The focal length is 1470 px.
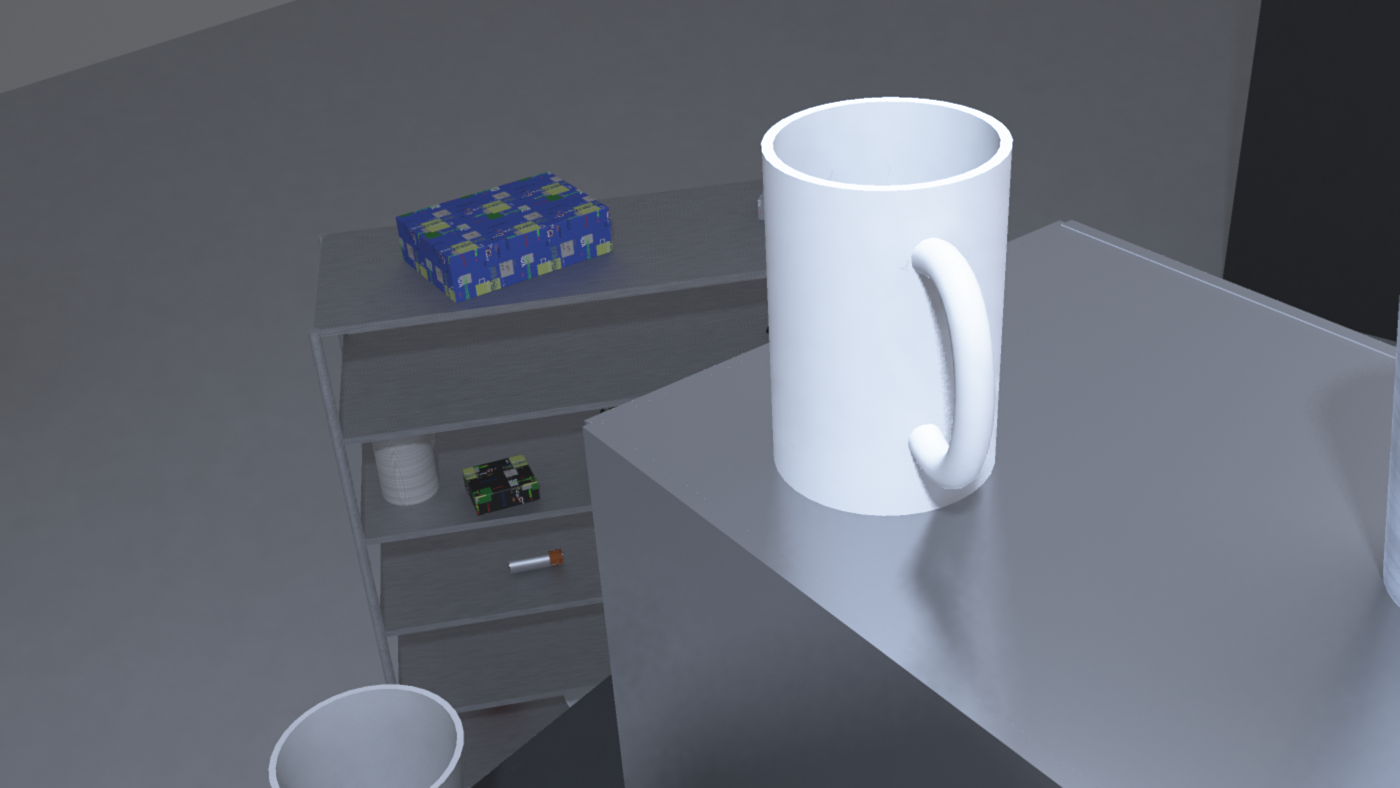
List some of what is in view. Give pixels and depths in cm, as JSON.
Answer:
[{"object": "mug", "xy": [884, 300], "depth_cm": 38.4}]

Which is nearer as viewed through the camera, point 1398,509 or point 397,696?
point 1398,509

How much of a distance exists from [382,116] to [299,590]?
2.26 m

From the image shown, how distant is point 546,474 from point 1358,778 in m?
1.59

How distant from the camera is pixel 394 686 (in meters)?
0.69

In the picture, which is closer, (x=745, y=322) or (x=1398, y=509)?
(x=1398, y=509)

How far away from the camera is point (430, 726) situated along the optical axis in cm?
68.5

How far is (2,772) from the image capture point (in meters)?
2.10

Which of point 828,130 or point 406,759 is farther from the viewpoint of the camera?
point 406,759

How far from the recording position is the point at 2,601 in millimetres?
2442

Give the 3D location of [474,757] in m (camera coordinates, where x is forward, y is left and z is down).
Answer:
(2.058, 0.315, 0.508)

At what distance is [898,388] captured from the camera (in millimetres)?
398

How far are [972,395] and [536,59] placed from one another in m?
4.53

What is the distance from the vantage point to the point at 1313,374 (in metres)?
0.47

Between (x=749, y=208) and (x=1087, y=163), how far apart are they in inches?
84.36

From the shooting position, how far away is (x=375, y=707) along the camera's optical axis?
0.69 m

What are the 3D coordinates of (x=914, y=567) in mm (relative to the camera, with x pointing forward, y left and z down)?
(399, -58, 47)

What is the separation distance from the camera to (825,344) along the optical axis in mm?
398
